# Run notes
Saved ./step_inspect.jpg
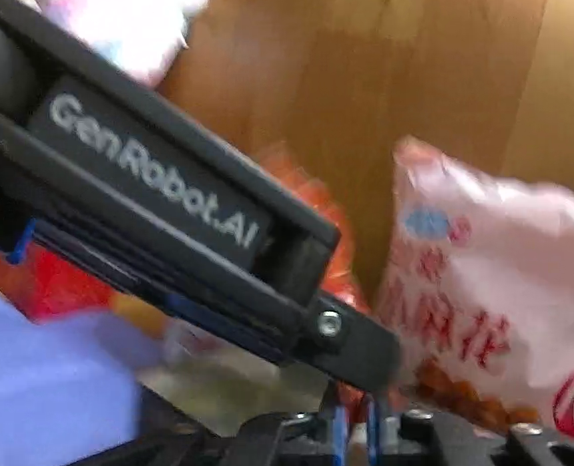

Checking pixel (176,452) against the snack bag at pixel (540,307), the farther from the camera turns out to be the snack bag at pixel (540,307).
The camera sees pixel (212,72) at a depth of 18.2 inches.
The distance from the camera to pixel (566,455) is 2.9 inches.
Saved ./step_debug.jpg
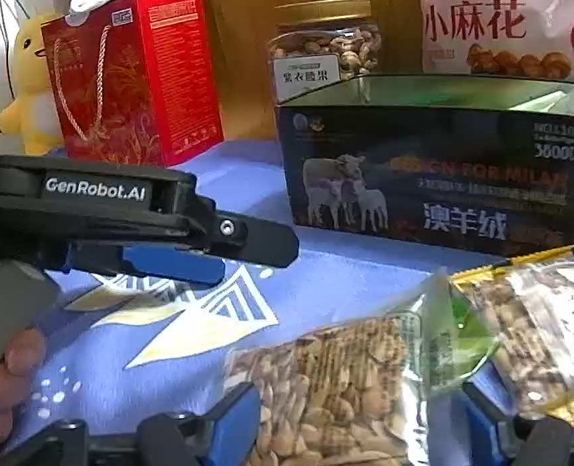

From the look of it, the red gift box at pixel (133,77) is 19.7 inches from the camera.
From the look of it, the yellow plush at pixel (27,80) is 24.3 inches from the camera.
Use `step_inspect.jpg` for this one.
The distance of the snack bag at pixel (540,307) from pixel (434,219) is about 3.4 inches.
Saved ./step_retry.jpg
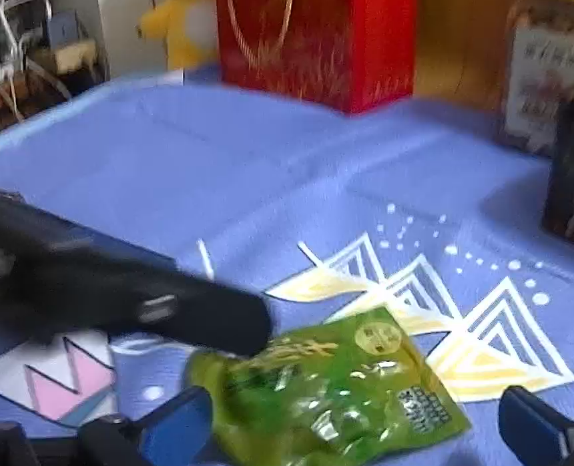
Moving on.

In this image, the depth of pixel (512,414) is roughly 4.3 inches.
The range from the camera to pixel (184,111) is 18.7 inches.
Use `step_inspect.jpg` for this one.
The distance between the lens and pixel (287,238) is 2.9 inches.
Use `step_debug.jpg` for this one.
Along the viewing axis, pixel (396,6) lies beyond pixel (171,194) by 11.6 inches.
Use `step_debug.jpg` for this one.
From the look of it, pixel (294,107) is 12.1 inches from the camera.
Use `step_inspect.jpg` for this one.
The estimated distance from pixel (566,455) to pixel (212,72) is 17.9 inches.
